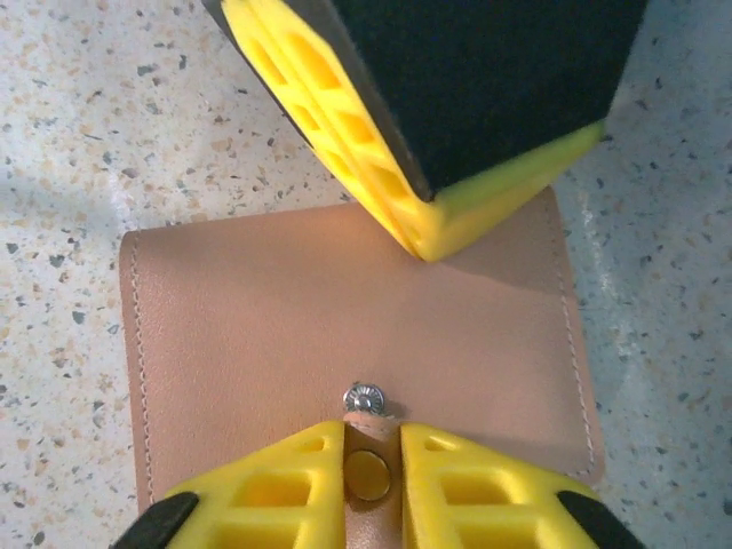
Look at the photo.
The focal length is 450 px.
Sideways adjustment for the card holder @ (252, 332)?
The side offset from the fingertips to the card holder @ (252, 332) works out to 3 cm left.
